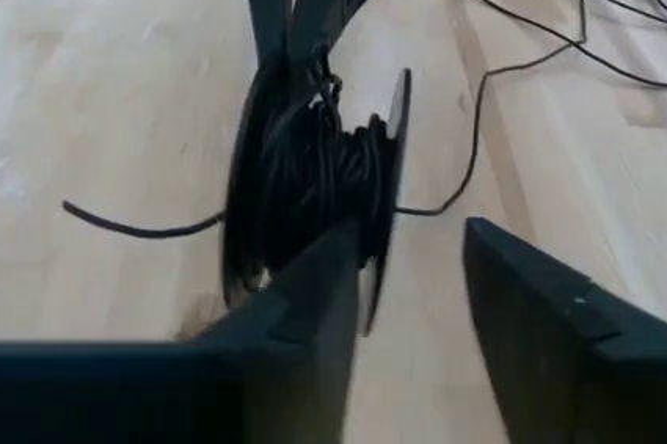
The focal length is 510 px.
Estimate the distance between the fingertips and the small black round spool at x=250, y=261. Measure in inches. 1.6
